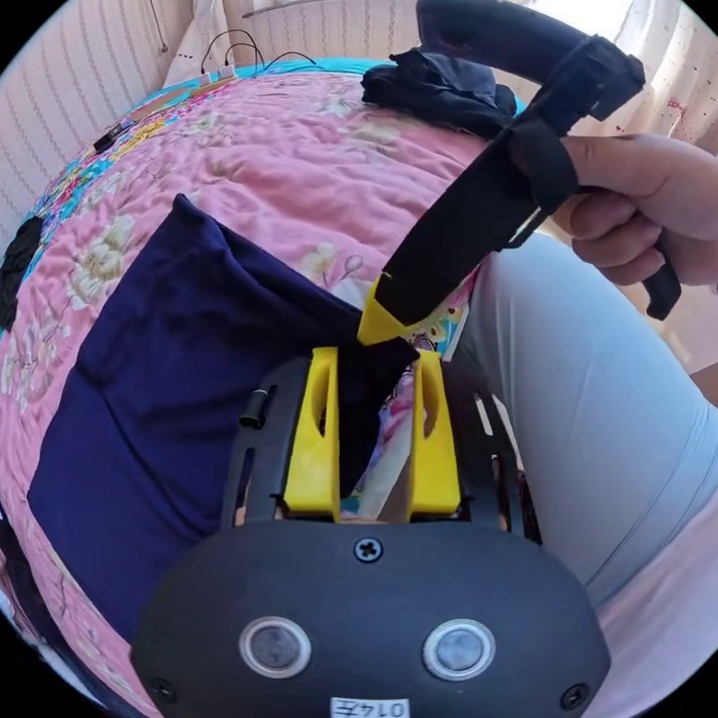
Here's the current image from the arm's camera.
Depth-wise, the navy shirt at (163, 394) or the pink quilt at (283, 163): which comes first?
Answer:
The navy shirt
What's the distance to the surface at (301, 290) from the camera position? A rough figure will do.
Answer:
0.19 m
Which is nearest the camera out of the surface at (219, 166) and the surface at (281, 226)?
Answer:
The surface at (281, 226)
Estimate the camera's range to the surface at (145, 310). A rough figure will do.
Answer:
0.22 m
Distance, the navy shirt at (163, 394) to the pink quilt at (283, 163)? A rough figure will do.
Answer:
0.31 m
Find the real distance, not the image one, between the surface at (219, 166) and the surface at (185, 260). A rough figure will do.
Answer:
0.20 m
